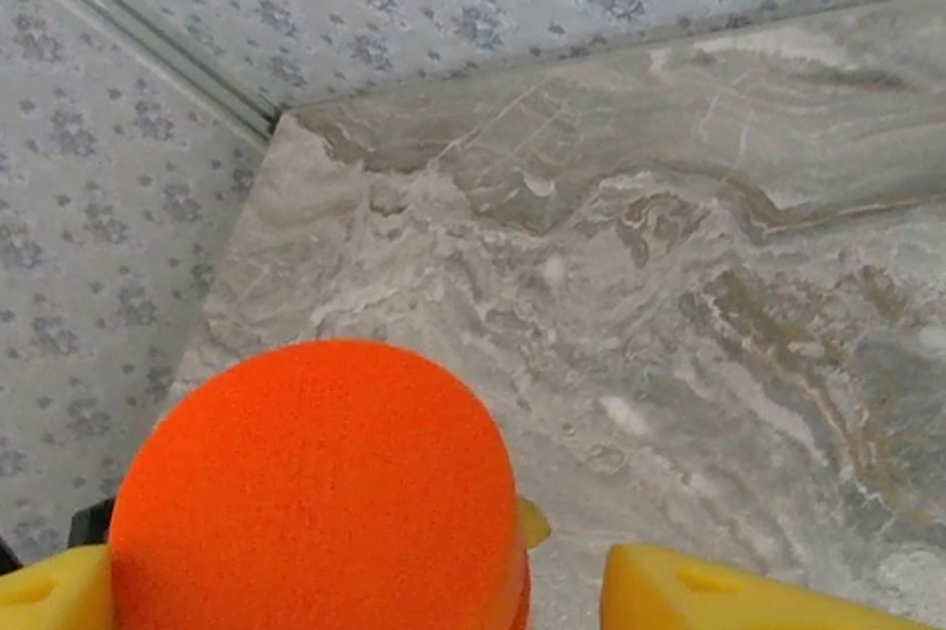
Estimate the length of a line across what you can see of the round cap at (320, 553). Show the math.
Physical size ≈ 4.5 cm
Edges: (115, 587), (515, 522)
Apparent size = √((515 − 115)² + (587 − 522)²) = 405 px
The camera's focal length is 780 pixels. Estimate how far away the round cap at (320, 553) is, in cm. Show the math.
Distance = focal length × physical size / apparent size = 780 × 4.5 / 405 = 8.7 cm
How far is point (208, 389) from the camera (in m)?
0.104
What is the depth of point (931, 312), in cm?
35.5
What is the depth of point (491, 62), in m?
0.637
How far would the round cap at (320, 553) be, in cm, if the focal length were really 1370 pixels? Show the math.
Distance = focal length × physical size / apparent size = 1370 × 4.5 / 405 = 15.2 cm
